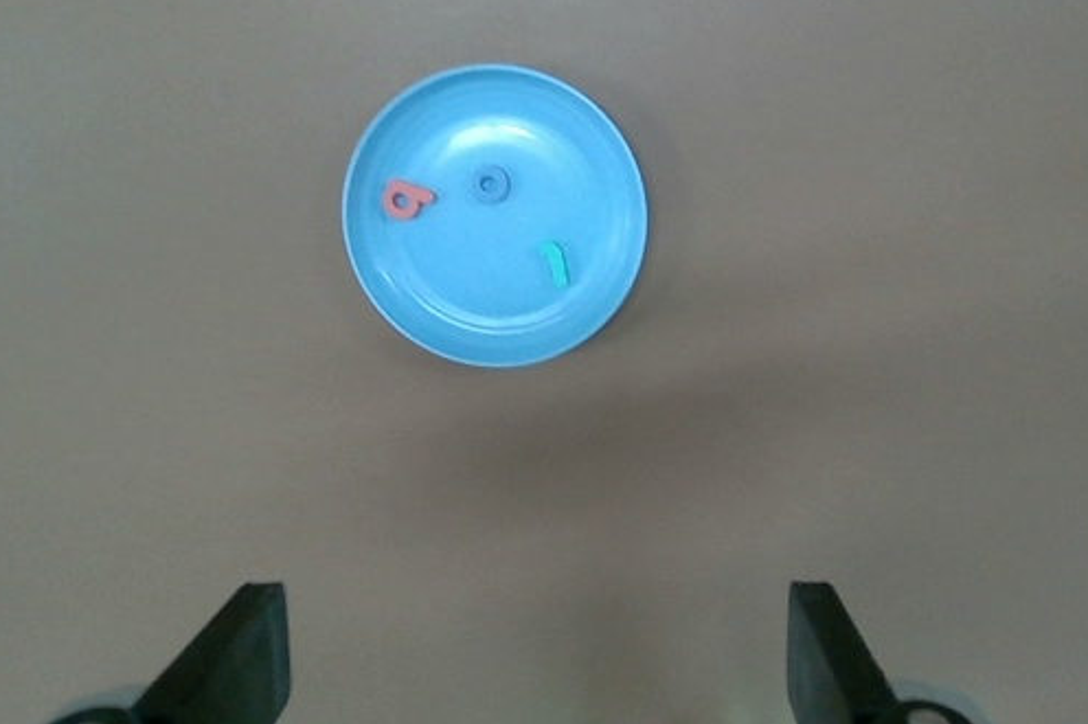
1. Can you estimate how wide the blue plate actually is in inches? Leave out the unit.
7.8
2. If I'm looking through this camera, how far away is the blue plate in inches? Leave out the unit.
22.7
